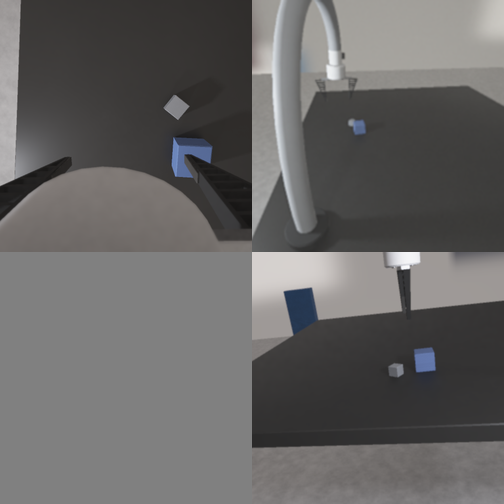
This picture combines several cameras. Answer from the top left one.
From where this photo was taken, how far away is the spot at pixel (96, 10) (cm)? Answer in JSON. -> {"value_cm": 25.5}
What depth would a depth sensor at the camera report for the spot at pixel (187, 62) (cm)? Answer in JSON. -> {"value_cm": 25.3}
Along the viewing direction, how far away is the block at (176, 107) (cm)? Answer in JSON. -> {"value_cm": 24.2}
